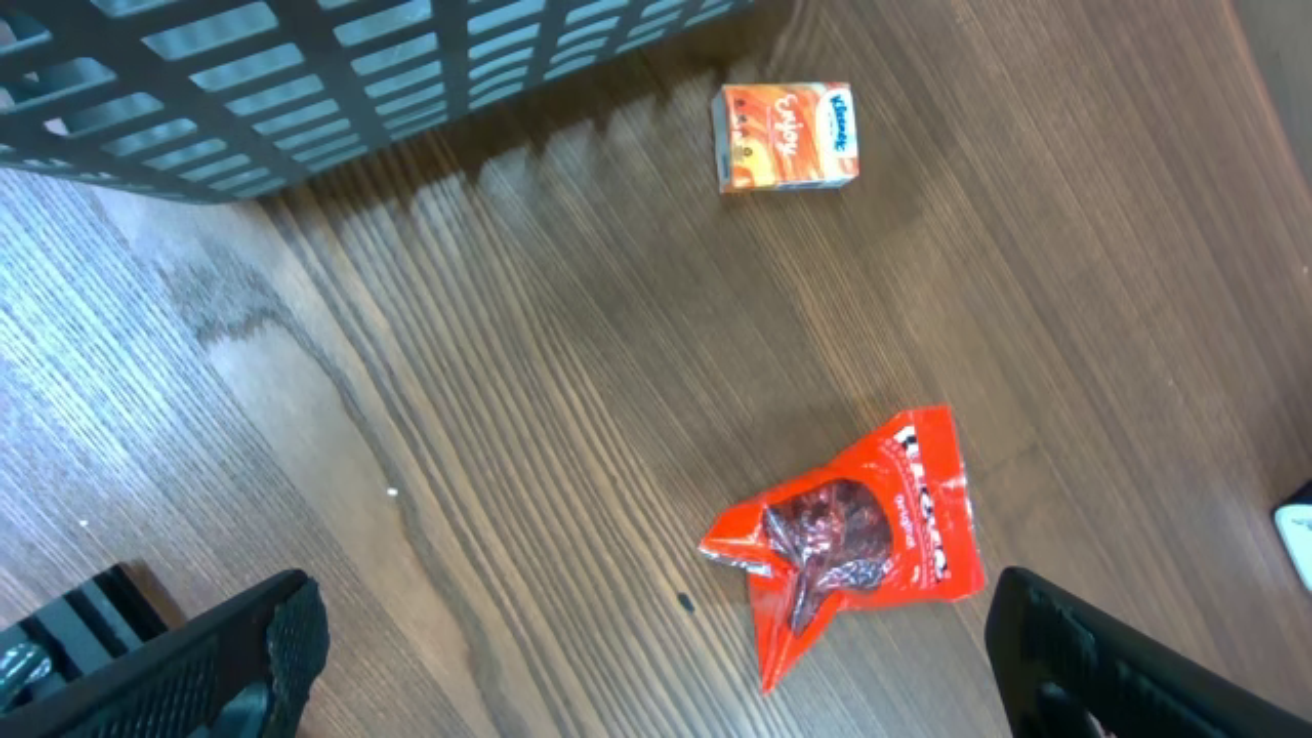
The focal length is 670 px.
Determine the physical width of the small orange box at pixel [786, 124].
2.1 inches
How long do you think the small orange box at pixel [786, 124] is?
3.0 inches
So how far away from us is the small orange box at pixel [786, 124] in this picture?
13.6 inches
